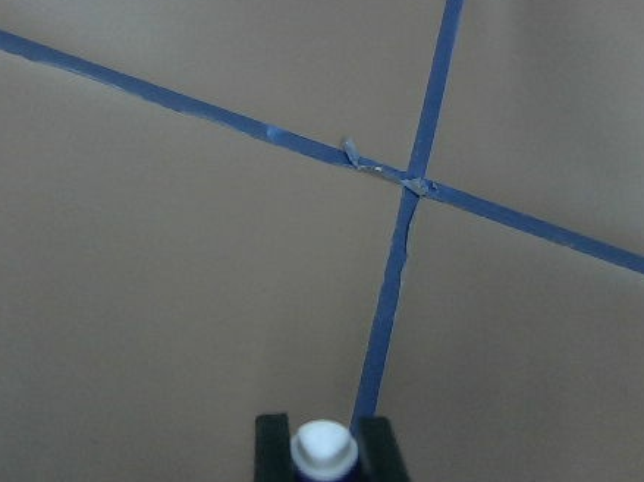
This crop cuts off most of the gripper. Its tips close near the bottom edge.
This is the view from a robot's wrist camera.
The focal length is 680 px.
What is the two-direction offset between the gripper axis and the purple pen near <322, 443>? left by 0.00 metres and up by 0.01 metres
